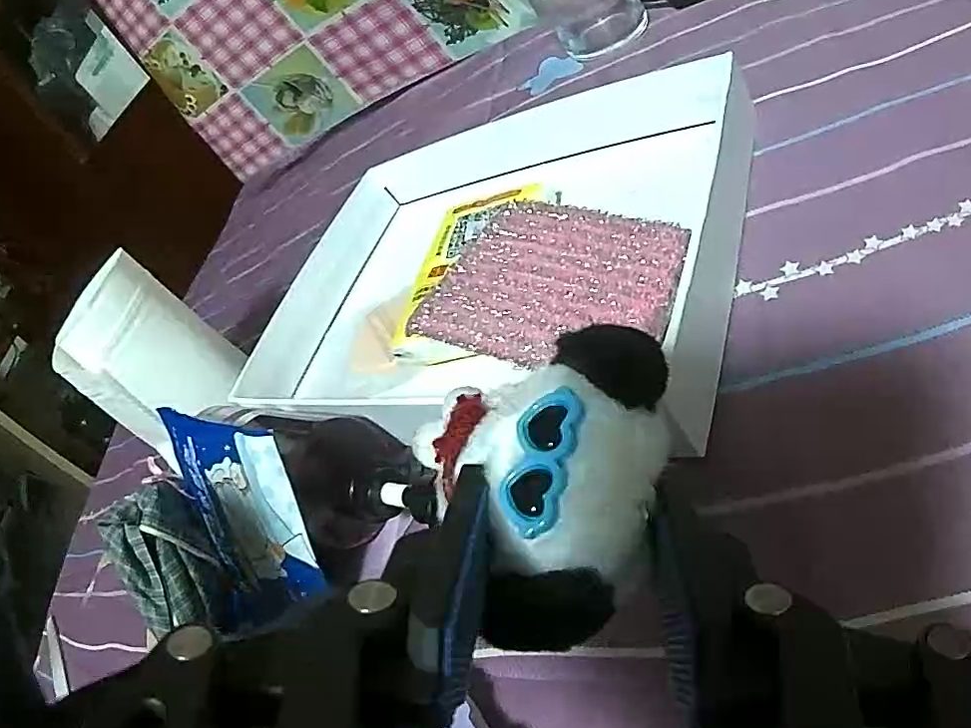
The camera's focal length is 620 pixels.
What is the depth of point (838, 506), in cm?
16.1
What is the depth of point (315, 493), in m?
0.22
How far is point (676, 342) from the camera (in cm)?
17.9
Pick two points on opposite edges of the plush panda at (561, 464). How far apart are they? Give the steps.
Physical size ≈ 4.7 cm
Edges: (527, 376), (615, 605)
Size in the image = sqrt((615 - 527)^2 + (605 - 376)^2) = 245 px
